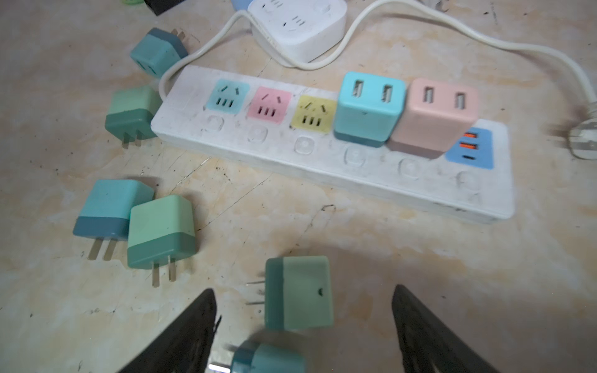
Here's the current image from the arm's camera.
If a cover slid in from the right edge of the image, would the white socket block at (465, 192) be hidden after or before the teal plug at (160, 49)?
before

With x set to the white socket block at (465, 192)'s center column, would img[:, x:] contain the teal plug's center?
no

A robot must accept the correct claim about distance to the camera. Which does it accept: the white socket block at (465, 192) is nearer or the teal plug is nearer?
the white socket block is nearer

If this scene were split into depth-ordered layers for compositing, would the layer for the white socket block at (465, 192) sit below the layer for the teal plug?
no

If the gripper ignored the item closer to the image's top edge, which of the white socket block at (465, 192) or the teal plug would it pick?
the white socket block

